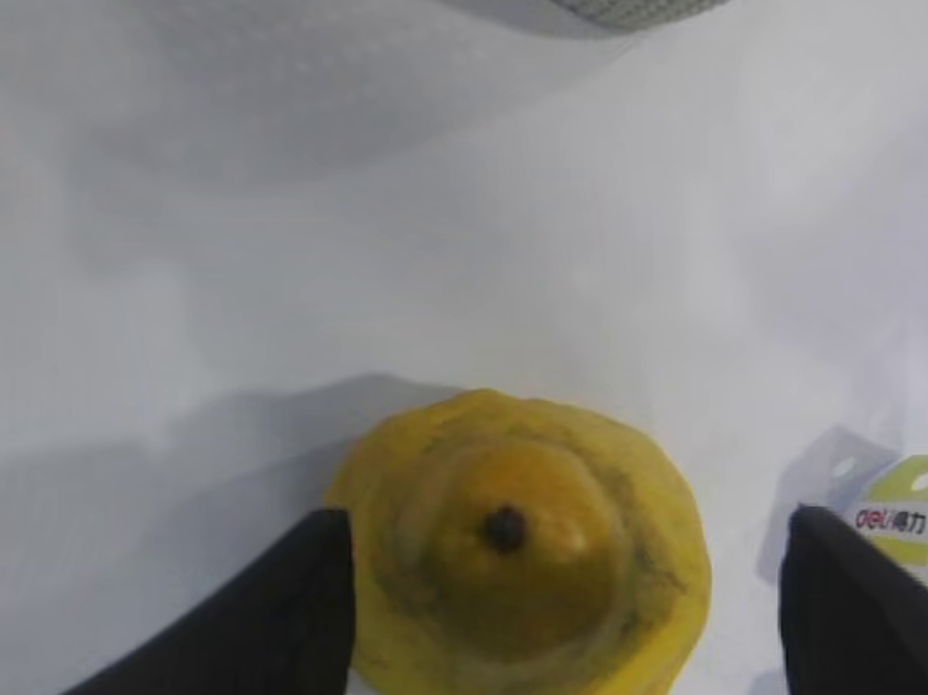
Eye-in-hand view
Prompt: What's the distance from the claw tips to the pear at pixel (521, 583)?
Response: 10 mm

